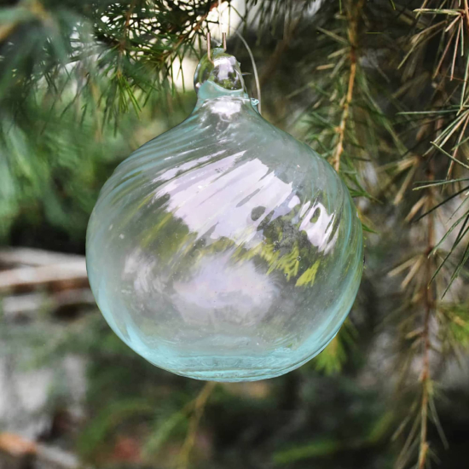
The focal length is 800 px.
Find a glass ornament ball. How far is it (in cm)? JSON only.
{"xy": [225, 243], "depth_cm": 22.4}
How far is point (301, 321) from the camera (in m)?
0.235
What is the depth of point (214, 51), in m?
0.258
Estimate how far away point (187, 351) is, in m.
0.237
